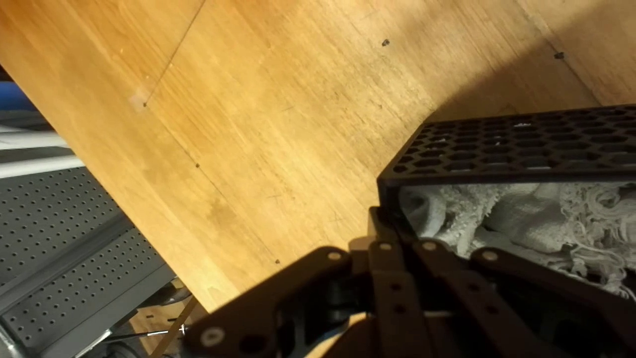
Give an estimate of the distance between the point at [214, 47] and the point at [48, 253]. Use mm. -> 857 mm
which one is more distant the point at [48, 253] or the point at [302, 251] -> The point at [48, 253]
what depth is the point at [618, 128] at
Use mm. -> 182 mm
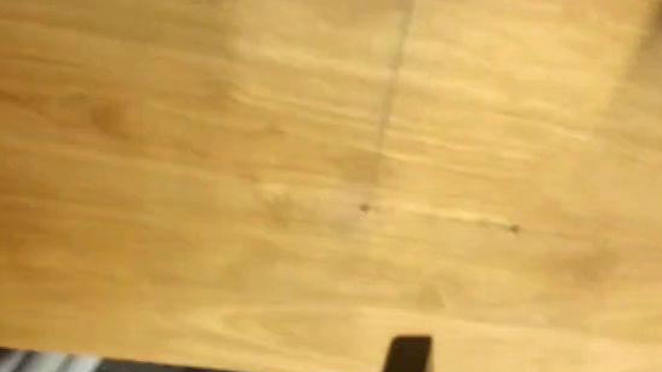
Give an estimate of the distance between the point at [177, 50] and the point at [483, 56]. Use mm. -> 146 mm
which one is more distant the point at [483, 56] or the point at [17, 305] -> The point at [17, 305]
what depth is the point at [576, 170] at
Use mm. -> 480 mm
